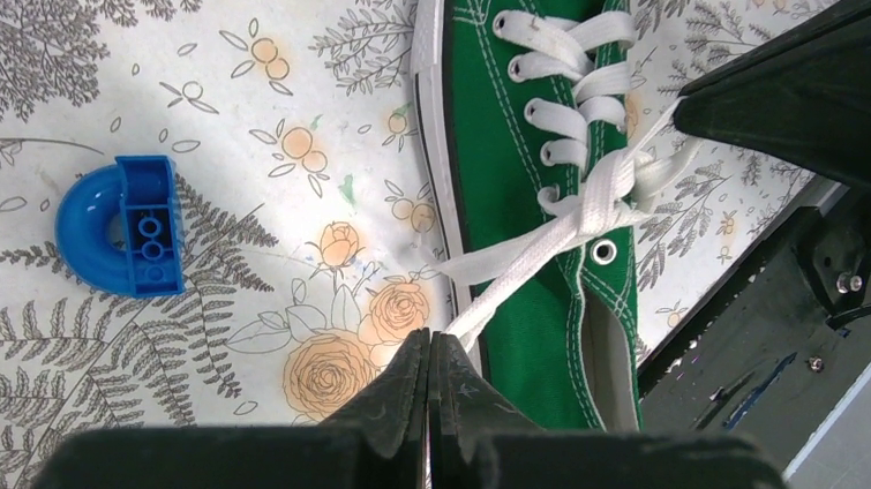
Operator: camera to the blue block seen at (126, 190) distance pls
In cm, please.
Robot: 16.8
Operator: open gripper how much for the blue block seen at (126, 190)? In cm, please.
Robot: 4.1
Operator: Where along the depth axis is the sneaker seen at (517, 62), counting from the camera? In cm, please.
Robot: 18.6
